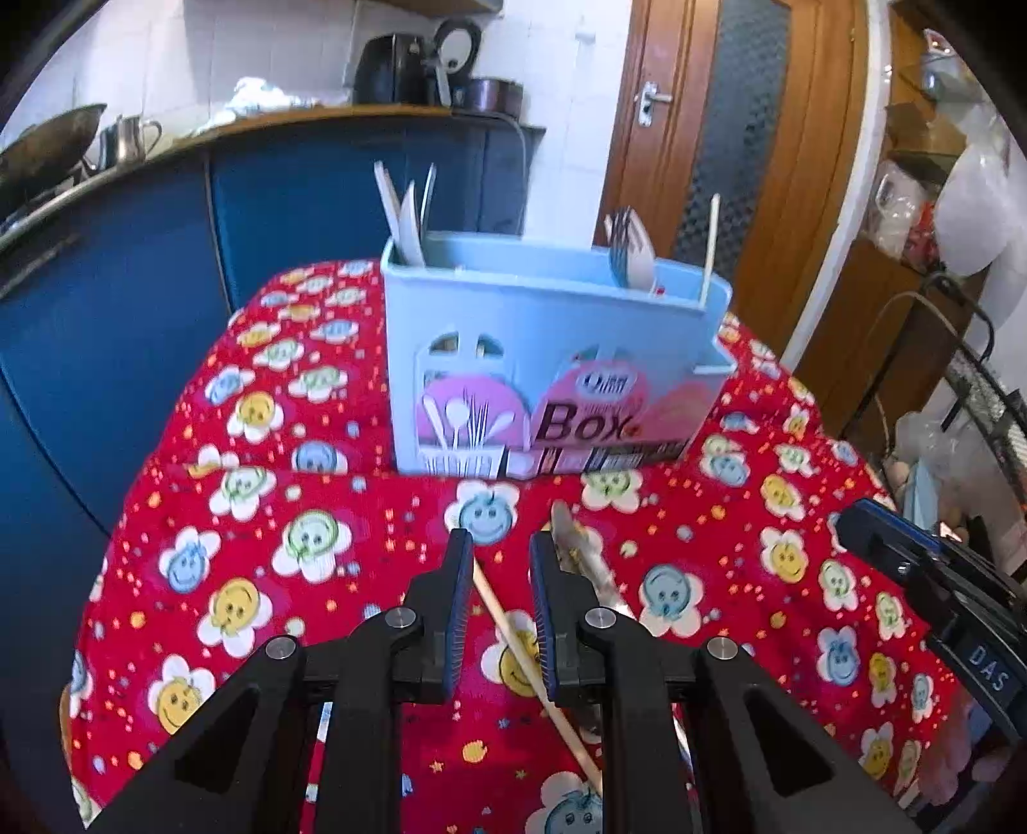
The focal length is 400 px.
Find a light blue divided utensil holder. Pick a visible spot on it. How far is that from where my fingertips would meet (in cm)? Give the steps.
Where the fingertips would meet: pixel (504, 542), depth ≈ 13.1 cm
Light blue divided utensil holder: pixel (500, 317), depth ≈ 15.1 cm
Forward = object depth - fingertip depth = 15.1 - 13.1 = 2.0 cm
Right of the fingertips ≈ -0.1 cm
Down from the fingertips ≈ -8.3 cm
Total distance = √(forward² + right² + down²) = √(2.0² + (-0.1)² + (-8.3)²) = 8.5 cm
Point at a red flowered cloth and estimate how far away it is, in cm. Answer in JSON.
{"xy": [269, 516], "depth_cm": 17.5}
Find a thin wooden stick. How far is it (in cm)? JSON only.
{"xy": [576, 745], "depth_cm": 11.6}
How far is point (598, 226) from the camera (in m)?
1.304
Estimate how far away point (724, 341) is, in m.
0.370
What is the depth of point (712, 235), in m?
0.199
